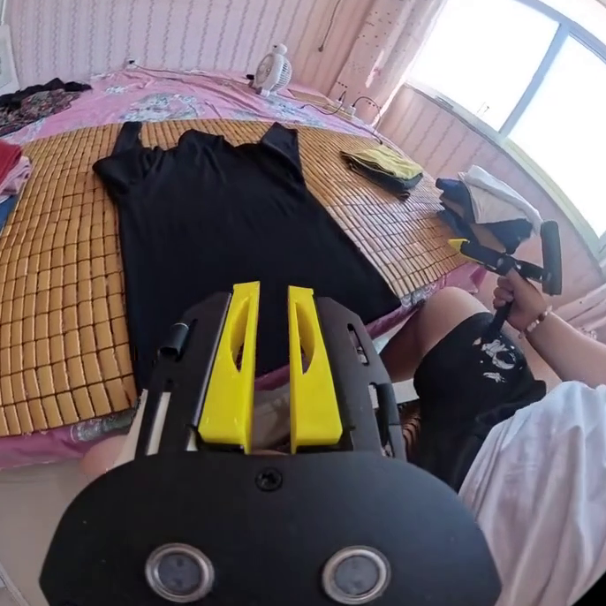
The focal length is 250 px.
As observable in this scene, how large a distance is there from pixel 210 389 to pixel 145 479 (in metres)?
0.034

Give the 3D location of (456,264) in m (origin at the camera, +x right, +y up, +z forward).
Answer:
(0.450, 0.104, 0.648)

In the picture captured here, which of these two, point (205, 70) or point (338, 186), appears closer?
point (338, 186)

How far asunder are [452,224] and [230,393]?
37.01 inches

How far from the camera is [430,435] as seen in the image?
31.2cm

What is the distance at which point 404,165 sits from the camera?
2.676 ft

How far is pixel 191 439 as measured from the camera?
0.058m

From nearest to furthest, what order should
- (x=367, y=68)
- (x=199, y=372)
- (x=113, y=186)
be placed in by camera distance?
1. (x=199, y=372)
2. (x=113, y=186)
3. (x=367, y=68)

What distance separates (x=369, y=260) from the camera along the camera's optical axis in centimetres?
50.3

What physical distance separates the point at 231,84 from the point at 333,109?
1.940 ft

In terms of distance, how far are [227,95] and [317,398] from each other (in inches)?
49.93

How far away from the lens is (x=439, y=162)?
140.6cm

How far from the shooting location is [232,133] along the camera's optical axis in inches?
24.83

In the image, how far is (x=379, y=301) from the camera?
43.9 cm

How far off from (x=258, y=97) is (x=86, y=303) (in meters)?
1.207

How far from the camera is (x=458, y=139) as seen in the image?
123.8cm

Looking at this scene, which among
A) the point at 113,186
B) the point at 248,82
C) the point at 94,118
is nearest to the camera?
the point at 113,186

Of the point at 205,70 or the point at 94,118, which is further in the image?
the point at 205,70

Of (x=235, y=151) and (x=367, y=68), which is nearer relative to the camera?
(x=235, y=151)

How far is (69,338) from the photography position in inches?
8.72

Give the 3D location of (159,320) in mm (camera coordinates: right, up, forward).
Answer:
(-182, -24, 284)

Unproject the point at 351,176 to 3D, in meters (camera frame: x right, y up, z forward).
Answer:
(0.157, 0.390, 0.706)

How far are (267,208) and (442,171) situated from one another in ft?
5.152
